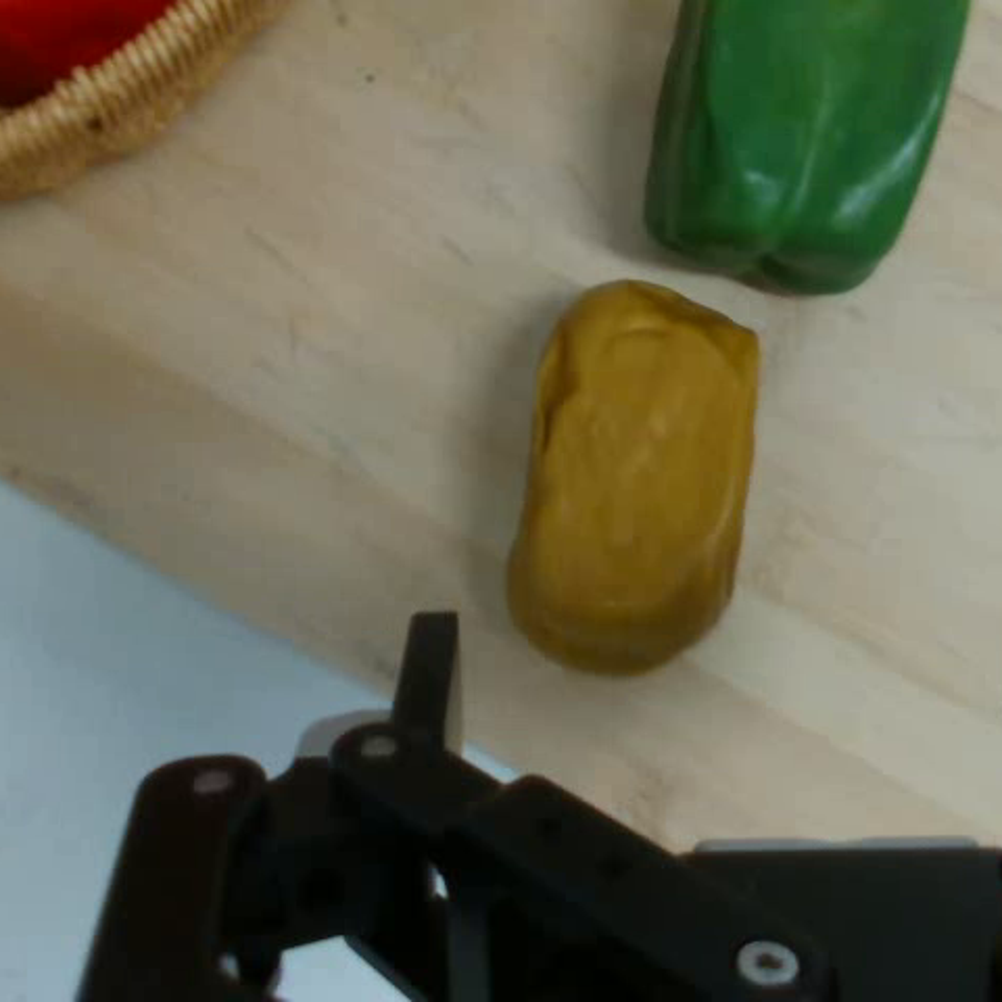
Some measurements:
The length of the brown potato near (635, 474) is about 91 mm.
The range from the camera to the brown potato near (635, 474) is 277 mm.
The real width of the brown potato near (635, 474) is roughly 49 mm.
